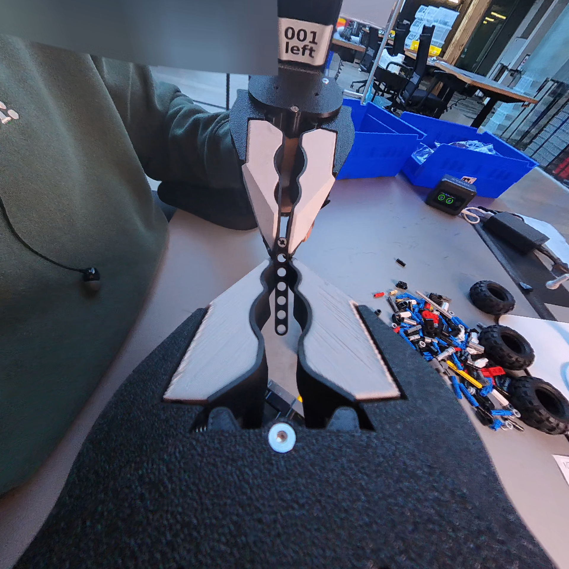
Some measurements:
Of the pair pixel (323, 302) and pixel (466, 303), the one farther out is pixel (466, 303).
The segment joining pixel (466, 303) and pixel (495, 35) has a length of 7771 mm.
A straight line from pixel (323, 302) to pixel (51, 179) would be 239 mm long.
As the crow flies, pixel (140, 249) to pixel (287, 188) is 178 mm.
